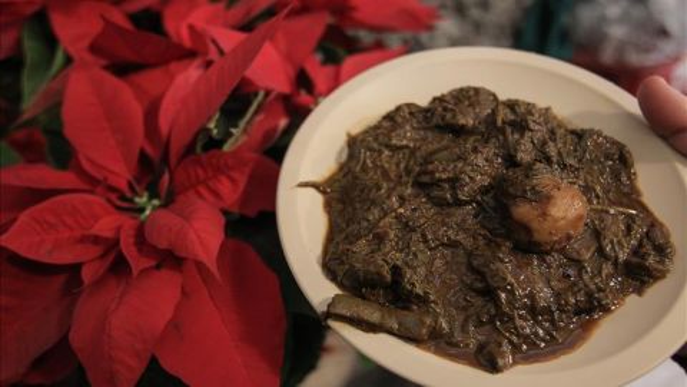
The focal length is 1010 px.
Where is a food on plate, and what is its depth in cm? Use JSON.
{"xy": [485, 228], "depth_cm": 55.5}
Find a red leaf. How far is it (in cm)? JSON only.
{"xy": [215, 88], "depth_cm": 60.4}
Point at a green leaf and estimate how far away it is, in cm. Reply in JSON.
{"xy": [39, 59], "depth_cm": 70.7}
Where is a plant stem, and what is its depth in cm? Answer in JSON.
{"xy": [245, 121], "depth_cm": 64.0}
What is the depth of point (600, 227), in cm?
55.6
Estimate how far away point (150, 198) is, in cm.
63.5
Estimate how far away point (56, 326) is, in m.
0.60
